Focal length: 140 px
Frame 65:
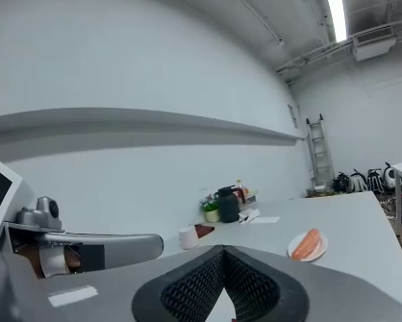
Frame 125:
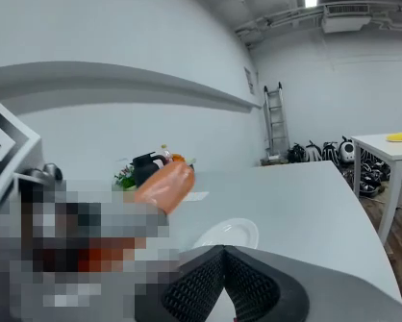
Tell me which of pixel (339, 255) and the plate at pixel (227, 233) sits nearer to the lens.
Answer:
Pixel (339, 255)
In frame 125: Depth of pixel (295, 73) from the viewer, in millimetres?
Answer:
Roughly 2388 millimetres
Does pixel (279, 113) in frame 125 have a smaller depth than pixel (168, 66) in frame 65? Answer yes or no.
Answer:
No
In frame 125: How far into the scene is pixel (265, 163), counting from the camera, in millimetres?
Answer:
Roughly 2331 millimetres
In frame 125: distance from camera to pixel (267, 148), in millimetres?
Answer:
Roughly 2959 millimetres
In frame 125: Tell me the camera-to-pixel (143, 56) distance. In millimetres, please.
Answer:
Roughly 784 millimetres
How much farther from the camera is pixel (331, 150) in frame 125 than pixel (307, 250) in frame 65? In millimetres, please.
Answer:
1611 millimetres
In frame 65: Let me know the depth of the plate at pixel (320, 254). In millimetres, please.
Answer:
Roughly 269 millimetres
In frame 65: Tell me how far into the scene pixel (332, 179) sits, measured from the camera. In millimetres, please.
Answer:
Roughly 2292 millimetres
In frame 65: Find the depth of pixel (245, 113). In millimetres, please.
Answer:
Roughly 1323 millimetres
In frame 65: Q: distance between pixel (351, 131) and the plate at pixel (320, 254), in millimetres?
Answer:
Roughly 3340 millimetres
